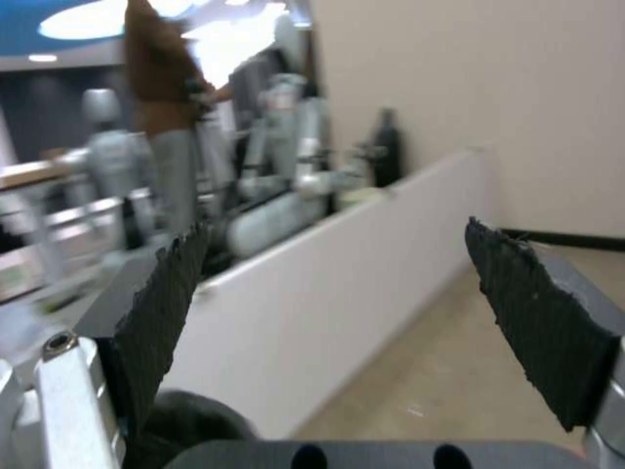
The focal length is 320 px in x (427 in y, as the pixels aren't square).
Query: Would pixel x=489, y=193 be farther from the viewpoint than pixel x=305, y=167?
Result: yep
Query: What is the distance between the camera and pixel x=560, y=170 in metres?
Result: 1.43 m
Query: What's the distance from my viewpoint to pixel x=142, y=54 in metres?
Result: 1.67 m
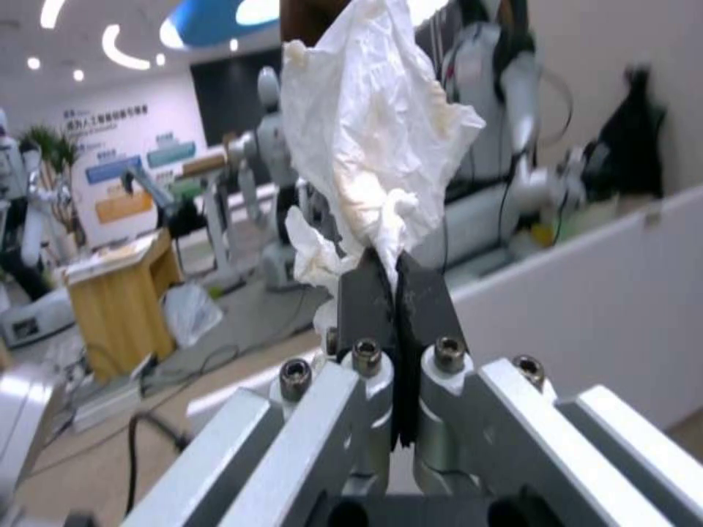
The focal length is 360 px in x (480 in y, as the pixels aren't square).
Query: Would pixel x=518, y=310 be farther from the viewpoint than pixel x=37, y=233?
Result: nope
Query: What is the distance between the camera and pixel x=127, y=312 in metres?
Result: 1.71 m
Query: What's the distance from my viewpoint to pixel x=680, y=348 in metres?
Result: 0.77 m
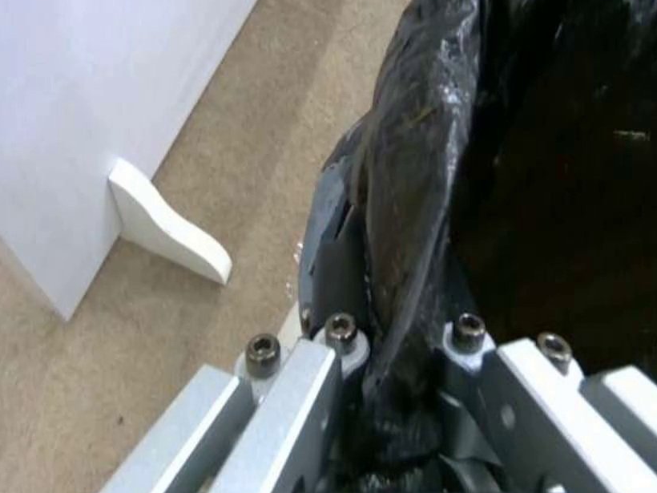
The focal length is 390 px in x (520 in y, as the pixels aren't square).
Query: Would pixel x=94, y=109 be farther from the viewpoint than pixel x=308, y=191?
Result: nope
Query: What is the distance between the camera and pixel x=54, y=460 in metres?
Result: 0.42 m
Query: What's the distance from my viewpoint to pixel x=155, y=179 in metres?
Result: 0.56 m
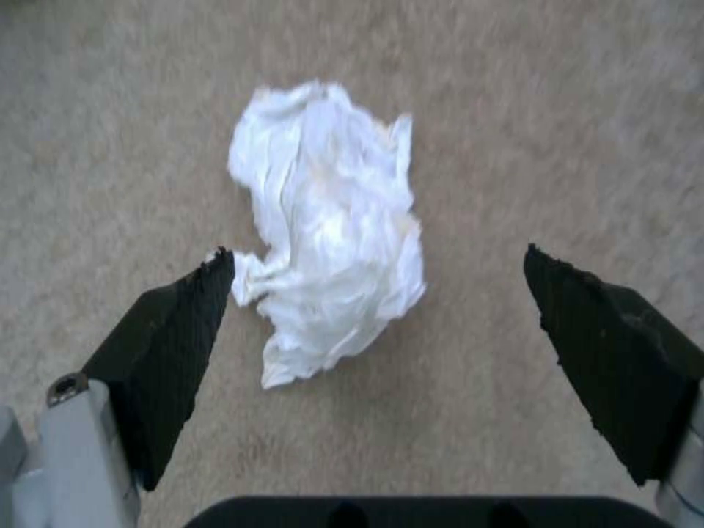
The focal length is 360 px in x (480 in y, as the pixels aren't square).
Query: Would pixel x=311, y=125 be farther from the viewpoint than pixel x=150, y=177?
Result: nope
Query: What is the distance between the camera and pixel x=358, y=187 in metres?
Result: 0.15 m
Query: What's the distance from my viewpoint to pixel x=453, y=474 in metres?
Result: 0.15 m
